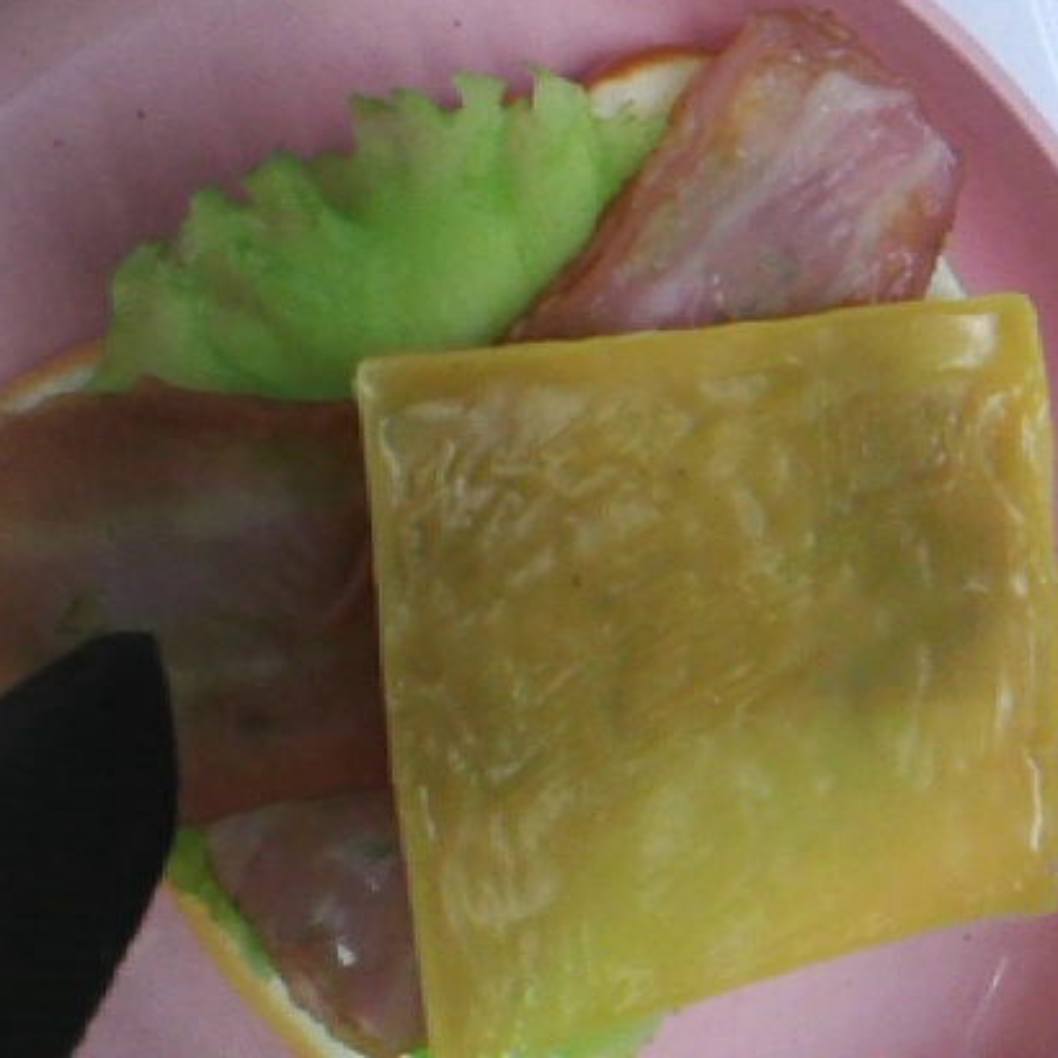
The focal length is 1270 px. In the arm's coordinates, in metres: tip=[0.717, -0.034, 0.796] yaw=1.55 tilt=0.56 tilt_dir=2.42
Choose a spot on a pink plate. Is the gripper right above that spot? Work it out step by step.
Pink plate: pixel (163, 1)
Spot straight below the gripper: (562, 675)
Offset right in the image ≈ -0.043 m
Offset up in the image ≈ 0.079 m
Image right, in the arm's axes = (cos(yaw), sin(yaw)) = (cos(1.55), sin(1.55)) = (0.021, 1.000)
Image up, in the arm's axes = (-sin(yaw), cos(yaw)) = (-1.000, 0.021)
Move = offset right * image right + offset up * image up = -0.043 * (0.021, 1.000) + 0.079 * (-1.000, 0.021) = (-0.080, -0.041) m
New position = tip + move = (0.717, -0.034) + (-0.080, -0.041) = (0.637, -0.075) m
Distance to move = sqrt((-0.080)^2 + (-0.041)^2) = 0.090 m
Lined up (within 0.02 m)? 0.090 >= 0.02, so no
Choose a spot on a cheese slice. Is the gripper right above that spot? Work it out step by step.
Cheese slice: pixel (718, 605)
Spot straight below the gripper: (562, 675)
Offset right in the image ≈ 0.019 m
Offset up in the image ≈ 0.007 m
Image right, in the arm's axes = (cos(yaw), sin(yaw)) = (cos(1.55), sin(1.55)) = (0.021, 1.000)
Image up, in the arm's axes = (-sin(yaw), cos(yaw)) = (-1.000, 0.021)
Move = offset right * image right + offset up * image up = 0.019 * (0.021, 1.000) + 0.007 * (-1.000, 0.021) = (-0.007, 0.019) m
New position = tip + move = (0.717, -0.034) + (-0.007, 0.019) = (0.710, -0.015) m
Distance to move = sqrt((-0.007)^2 + 0.019^2) = 0.02025 m
Lined up (within 0.02 m)? 0.02025 >= 0.02, so no
